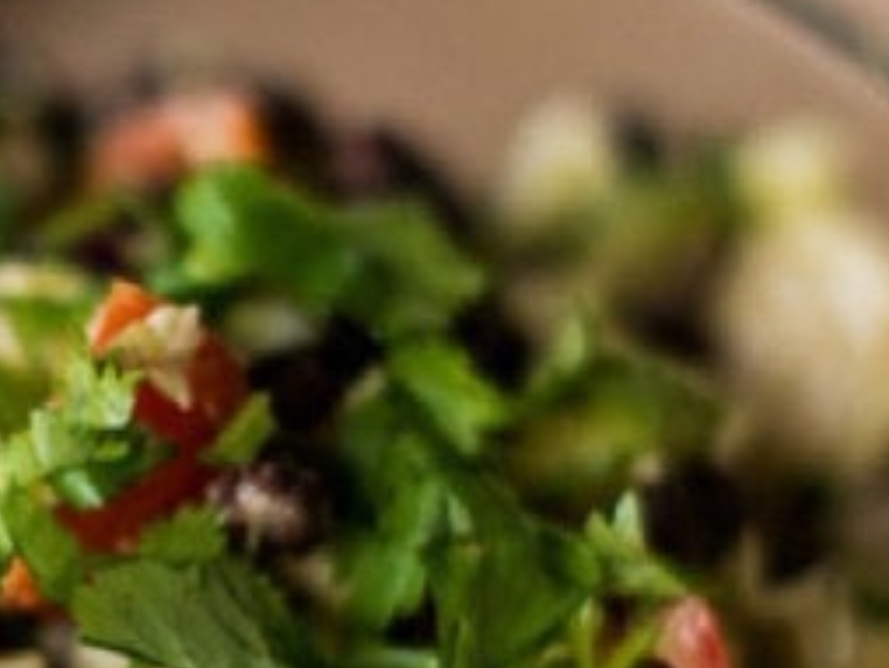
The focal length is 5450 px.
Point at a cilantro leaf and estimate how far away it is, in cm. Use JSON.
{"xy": [320, 250], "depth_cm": 46.9}
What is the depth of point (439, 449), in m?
0.455
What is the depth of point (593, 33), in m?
0.548
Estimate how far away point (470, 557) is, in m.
0.441
